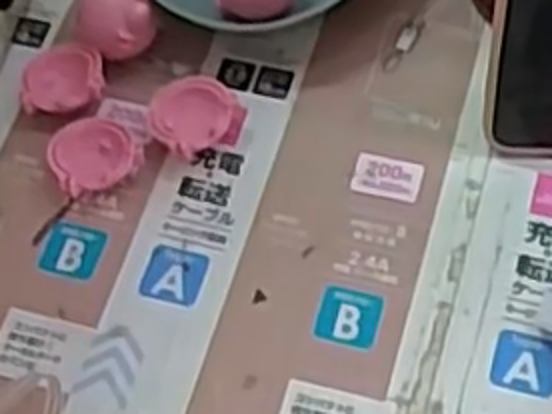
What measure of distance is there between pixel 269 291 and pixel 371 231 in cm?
4.1

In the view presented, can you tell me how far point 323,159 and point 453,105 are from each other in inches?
2.00

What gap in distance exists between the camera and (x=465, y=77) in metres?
0.428

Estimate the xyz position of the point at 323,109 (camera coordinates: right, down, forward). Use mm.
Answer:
(17, -35, 426)

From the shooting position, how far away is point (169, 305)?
1.272 feet

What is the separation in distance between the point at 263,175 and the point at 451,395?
0.102m

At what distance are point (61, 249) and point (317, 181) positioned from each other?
0.090 metres

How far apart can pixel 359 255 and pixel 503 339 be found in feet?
0.178

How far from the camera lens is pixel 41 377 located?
1.233ft

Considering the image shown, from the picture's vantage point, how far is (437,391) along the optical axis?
36.8 cm

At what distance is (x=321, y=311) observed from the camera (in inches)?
15.09

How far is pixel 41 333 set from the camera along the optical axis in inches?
15.08

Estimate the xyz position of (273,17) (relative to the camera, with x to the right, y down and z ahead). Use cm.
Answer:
(-0.1, -6.9, 43.4)

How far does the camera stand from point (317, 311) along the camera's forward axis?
0.383 meters

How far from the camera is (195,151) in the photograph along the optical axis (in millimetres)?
412

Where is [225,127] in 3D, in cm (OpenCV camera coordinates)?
(-1.8, -2.8, 41.3)

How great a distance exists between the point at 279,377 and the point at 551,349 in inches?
3.38

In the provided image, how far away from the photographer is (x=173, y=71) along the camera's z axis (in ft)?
1.430
